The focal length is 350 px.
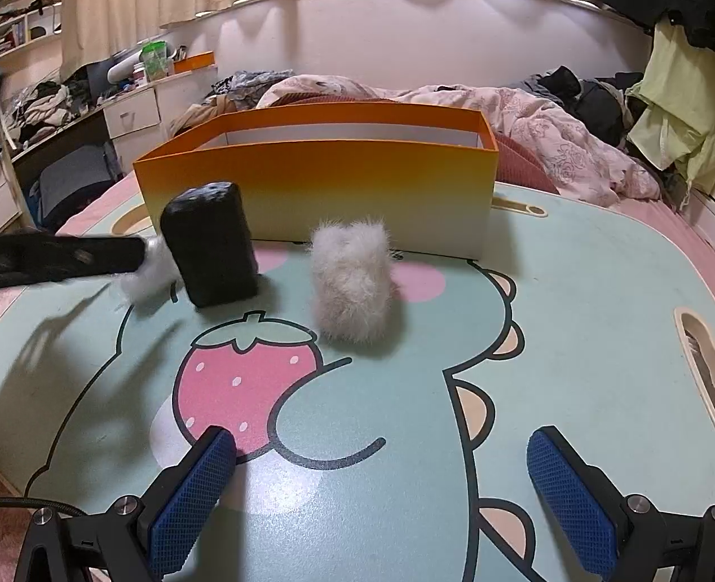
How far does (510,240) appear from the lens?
206mm

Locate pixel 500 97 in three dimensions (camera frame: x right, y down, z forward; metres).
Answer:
(0.236, -0.342, 0.498)

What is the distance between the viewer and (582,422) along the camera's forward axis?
0.10m

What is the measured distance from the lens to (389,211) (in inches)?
7.24

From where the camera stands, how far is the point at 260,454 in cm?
10.9

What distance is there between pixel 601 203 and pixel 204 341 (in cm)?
47.7

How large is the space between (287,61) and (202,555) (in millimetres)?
1508

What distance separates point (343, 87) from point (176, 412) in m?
0.77

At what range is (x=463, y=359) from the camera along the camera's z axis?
0.444 feet

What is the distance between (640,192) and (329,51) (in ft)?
3.80

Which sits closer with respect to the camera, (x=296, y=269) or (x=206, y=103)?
(x=296, y=269)

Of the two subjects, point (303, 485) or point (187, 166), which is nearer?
point (303, 485)

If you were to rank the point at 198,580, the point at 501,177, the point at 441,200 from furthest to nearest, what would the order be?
the point at 501,177 → the point at 441,200 → the point at 198,580

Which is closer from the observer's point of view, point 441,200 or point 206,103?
point 441,200

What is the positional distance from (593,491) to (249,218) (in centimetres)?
21.3

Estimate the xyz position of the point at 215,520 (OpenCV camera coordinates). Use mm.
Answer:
(-49, 73, 89)

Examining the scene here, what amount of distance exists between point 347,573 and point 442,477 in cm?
4.4

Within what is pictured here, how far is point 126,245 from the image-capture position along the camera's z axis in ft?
0.43

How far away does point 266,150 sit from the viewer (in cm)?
17.7

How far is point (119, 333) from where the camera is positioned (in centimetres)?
16.2

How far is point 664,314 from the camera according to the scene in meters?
0.15

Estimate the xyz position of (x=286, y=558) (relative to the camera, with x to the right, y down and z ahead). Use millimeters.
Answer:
(-23, 78, 80)

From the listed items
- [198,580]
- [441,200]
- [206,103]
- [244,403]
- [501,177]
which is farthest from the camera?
[206,103]
